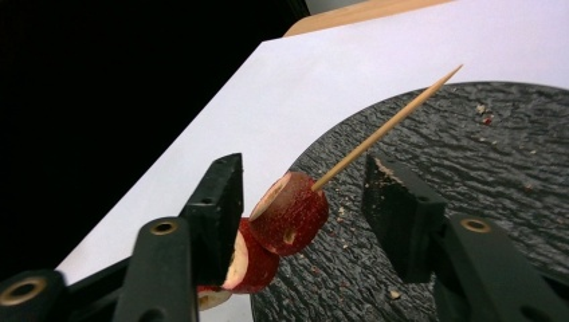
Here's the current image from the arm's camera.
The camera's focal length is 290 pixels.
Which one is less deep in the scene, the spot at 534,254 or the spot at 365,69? The spot at 534,254.
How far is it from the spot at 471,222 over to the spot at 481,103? 143 millimetres.
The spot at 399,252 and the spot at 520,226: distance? 99 millimetres.
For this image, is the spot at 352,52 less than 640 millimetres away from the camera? Yep.
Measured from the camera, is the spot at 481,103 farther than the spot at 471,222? Yep.
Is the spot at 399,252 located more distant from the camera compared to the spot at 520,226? Nope.
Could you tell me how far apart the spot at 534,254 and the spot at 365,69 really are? 229 millimetres.
